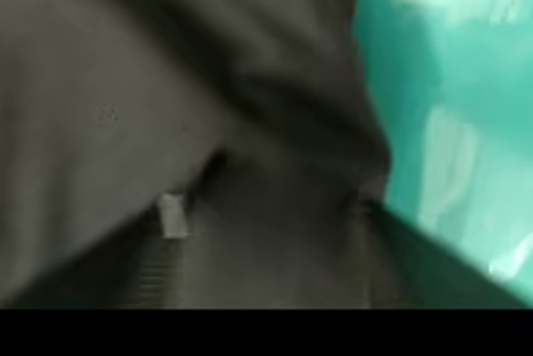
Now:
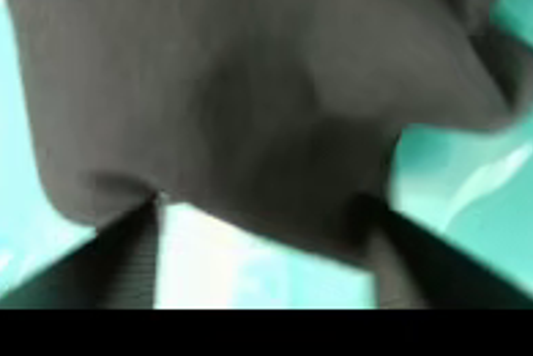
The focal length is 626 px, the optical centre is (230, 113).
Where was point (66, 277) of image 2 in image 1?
on the gripper
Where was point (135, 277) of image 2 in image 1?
on the gripper
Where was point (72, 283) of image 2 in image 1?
on the gripper
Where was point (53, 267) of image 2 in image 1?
on the gripper
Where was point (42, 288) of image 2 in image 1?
on the gripper
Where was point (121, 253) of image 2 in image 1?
on the gripper
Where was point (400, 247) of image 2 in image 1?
on the gripper
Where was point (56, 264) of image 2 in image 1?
on the gripper
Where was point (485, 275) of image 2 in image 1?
on the gripper
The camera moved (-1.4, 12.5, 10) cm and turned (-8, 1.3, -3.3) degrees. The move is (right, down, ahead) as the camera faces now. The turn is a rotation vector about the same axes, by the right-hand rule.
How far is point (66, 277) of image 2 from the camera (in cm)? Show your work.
In image 1: it moves with the camera, so can't triangulate
Depth ≈ 11.8 cm
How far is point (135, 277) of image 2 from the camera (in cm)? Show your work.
In image 1: it moves with the camera, so can't triangulate
Depth ≈ 13.3 cm
